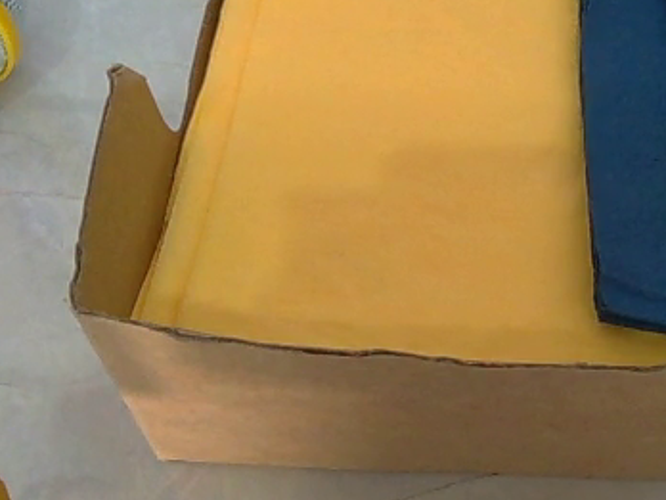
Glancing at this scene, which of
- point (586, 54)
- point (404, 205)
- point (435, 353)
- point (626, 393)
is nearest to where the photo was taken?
point (626, 393)

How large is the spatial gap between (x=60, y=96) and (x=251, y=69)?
0.231 ft

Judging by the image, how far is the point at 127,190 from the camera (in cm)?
13.4

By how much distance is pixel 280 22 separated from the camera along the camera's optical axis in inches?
7.31

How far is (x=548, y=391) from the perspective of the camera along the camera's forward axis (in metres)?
0.108

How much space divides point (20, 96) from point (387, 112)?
11.3 centimetres

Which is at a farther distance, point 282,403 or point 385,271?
point 385,271

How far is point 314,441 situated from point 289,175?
0.180 ft

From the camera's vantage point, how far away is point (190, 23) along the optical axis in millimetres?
235

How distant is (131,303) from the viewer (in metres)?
0.132

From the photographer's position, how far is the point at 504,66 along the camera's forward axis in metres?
0.174

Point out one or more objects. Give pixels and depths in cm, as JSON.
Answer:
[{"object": "cardboard box", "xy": [548, 399], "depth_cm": 11.1}]

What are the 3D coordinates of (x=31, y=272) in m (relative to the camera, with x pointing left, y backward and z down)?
(0.070, -0.181, 0.005)

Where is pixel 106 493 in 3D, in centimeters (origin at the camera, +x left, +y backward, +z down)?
(4.4, -15.0, 4.7)

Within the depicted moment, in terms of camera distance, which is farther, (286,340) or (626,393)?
(286,340)

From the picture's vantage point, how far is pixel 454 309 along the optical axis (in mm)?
136

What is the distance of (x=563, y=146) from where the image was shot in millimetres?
159

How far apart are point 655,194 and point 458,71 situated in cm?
5.5
